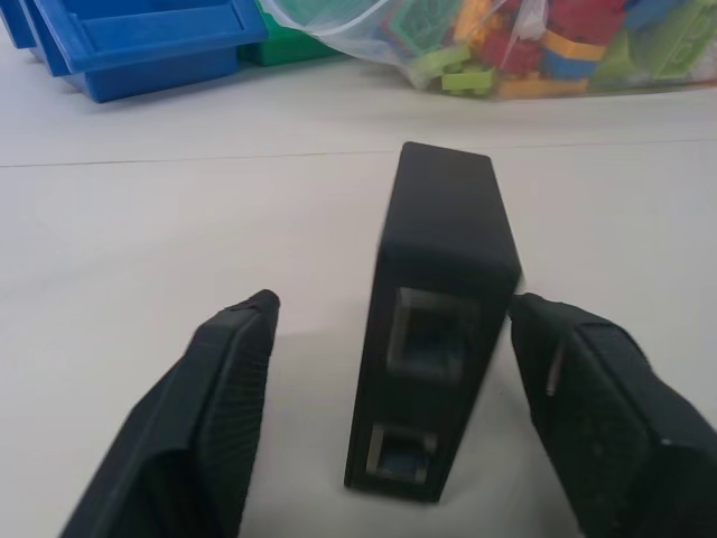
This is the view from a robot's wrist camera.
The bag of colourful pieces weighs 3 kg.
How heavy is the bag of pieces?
The bag weighs 3 kg.
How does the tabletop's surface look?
It looks plain and smooth, with a thin line running across it.
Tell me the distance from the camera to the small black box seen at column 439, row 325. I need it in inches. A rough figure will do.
3 inches from the camera.
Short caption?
Black block between gripper fingers
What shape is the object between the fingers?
It is a rectangular block.
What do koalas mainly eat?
Koalas mainly eat eucalyptus leaves.
